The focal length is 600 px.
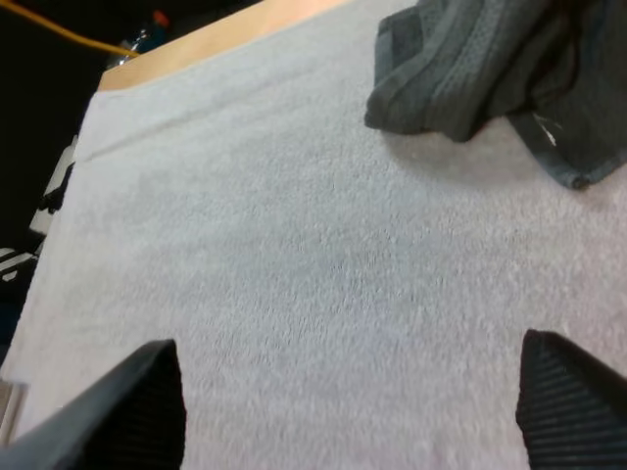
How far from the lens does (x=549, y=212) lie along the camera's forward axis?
1.325 feet

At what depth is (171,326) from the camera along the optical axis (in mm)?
605

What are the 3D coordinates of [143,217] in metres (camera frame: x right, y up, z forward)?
(-0.212, 0.032, 0.715)

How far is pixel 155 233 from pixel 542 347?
24.73 inches

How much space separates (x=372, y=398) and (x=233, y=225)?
0.25m

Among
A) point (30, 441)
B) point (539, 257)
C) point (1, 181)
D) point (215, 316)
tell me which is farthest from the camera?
point (1, 181)

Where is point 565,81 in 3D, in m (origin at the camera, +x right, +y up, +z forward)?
(0.166, 0.110, 0.408)

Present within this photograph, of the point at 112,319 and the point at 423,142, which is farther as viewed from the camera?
the point at 112,319

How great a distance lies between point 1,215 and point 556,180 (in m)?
0.93

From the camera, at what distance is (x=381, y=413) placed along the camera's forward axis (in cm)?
42.3

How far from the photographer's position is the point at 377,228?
490 millimetres

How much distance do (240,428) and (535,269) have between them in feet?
0.89

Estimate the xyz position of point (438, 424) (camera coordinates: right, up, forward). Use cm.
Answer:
(7.7, -11.9, 39.4)

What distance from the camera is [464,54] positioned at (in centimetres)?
42.1

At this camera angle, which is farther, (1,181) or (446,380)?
(1,181)

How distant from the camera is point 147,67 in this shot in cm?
86.7

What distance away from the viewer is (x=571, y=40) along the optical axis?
40.0cm

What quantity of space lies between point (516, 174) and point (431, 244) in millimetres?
79

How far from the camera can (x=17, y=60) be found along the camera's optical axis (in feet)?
3.44

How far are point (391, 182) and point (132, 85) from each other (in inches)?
21.01

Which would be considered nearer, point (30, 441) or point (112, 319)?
point (30, 441)

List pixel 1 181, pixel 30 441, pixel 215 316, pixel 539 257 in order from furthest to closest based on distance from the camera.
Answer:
pixel 1 181, pixel 215 316, pixel 539 257, pixel 30 441

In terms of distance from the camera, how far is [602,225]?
37.9 centimetres
